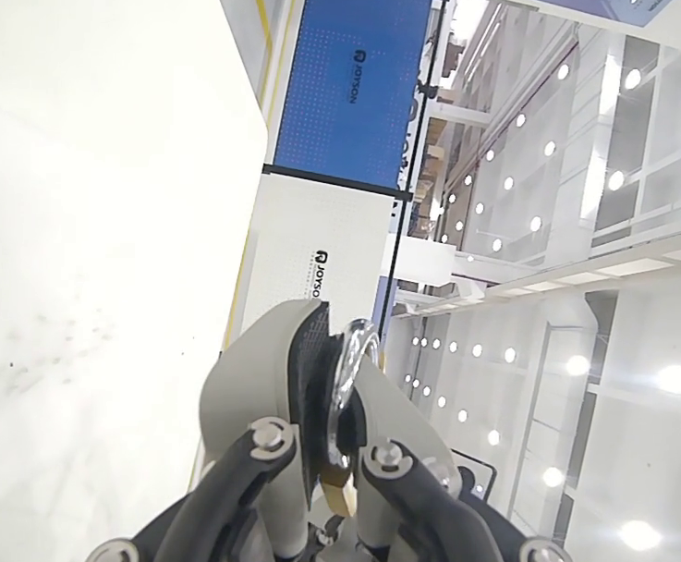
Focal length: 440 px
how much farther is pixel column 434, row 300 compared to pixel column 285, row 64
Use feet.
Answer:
22.9
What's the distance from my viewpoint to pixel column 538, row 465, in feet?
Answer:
27.2
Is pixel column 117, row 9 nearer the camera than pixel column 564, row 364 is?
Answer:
yes
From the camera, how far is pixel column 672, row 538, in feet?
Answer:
18.6
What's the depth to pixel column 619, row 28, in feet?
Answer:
10.7
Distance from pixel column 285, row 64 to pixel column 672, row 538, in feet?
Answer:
25.1
